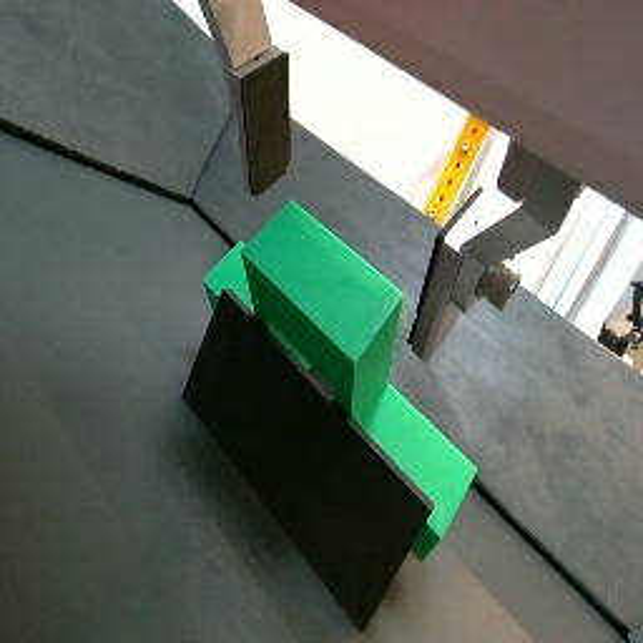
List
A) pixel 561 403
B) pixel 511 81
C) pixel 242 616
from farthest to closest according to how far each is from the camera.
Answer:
1. pixel 561 403
2. pixel 242 616
3. pixel 511 81

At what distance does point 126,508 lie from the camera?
0.136 metres

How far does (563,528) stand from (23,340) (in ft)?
1.299

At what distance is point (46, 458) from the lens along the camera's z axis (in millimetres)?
132

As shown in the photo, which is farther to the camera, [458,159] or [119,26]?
[458,159]

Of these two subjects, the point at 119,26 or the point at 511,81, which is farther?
the point at 119,26

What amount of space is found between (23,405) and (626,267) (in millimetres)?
587

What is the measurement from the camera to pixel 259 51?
0.138 m

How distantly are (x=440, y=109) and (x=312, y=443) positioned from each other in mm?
573

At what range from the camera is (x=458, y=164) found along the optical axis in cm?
54.2

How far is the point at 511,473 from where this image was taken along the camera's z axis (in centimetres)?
35.3

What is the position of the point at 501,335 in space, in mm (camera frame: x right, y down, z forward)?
(201, 9, 420)

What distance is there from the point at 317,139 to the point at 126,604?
532 millimetres

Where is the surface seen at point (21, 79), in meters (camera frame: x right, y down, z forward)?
(-0.252, -0.159, 0.336)

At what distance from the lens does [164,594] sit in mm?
121

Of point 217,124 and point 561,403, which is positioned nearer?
point 561,403

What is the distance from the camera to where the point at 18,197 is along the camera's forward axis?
0.845ft

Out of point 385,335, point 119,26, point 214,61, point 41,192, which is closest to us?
point 385,335

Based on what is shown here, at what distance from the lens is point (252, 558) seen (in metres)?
0.151

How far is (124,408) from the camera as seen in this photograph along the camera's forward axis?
17.1 centimetres

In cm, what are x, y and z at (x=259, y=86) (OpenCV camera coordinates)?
(-1.9, -6.3, 13.7)

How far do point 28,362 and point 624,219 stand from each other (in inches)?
23.35

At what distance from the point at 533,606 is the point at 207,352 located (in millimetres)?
240
